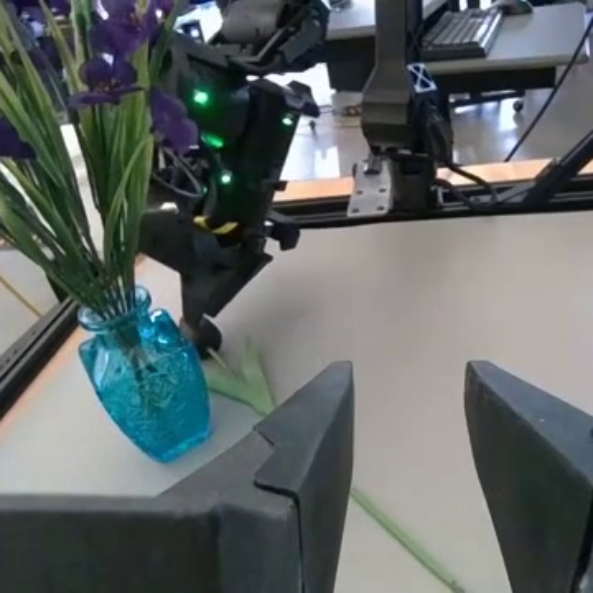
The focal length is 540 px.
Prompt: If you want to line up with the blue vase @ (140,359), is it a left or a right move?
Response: left

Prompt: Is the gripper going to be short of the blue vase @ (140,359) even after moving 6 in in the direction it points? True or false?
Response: true

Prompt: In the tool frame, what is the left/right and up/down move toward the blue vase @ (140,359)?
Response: 6.2 in left / 3.9 in down

